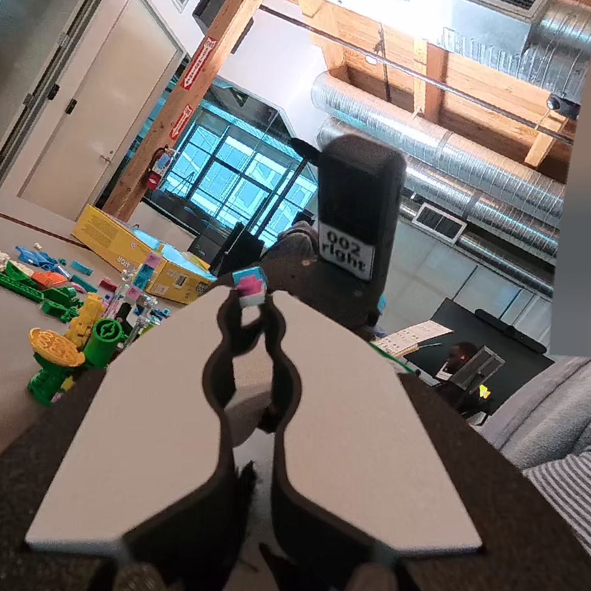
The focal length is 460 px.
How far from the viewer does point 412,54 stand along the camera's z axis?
4.902 metres

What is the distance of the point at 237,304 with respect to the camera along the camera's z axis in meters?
0.121

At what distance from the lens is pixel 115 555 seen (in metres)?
0.057

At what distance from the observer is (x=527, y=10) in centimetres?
250.3

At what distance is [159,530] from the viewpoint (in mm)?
61

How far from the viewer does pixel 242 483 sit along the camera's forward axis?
0.300 meters

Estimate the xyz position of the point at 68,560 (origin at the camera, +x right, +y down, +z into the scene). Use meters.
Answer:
(-0.031, 0.036, 0.056)

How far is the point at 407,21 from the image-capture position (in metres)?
3.070

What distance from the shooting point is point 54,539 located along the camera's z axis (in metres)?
0.058

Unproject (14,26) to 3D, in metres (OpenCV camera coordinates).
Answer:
(-2.686, -2.502, 4.265)

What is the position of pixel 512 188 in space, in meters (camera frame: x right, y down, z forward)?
(2.099, -1.004, 4.878)

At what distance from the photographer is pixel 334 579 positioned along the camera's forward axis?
0.069 m
